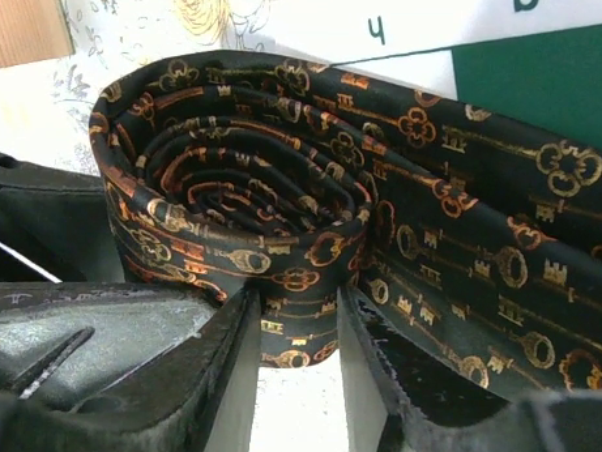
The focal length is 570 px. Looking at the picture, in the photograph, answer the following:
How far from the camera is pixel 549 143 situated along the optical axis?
108mm

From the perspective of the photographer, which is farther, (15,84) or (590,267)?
(15,84)

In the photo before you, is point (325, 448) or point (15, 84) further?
point (15, 84)

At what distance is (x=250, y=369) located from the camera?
0.12 m

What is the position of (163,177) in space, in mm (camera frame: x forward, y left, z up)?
(155, 38, 13)

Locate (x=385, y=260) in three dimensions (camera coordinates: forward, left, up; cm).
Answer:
(14.4, -2.2, -0.9)

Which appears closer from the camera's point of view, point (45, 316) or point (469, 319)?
point (469, 319)

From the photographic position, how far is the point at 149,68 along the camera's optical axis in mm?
160

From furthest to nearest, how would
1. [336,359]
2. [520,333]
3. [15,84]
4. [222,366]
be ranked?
1. [15,84]
2. [336,359]
3. [520,333]
4. [222,366]

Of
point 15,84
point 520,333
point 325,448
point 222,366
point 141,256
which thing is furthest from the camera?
point 15,84

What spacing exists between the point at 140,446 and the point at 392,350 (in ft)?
0.20

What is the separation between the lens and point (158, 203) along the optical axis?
5.22 inches

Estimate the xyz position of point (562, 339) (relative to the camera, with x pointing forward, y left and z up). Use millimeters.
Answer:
(108, -50, -22)

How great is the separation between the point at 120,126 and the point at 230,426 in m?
0.09

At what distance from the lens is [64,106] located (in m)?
0.31

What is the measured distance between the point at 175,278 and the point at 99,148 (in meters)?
0.04

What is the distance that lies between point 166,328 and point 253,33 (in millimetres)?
90

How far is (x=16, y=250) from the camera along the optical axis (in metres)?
0.20

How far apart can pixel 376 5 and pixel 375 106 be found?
23 mm

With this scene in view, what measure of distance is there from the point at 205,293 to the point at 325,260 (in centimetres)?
3.4

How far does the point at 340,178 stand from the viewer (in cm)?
15.0

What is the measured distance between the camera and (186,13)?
0.19m

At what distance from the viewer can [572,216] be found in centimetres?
10.7
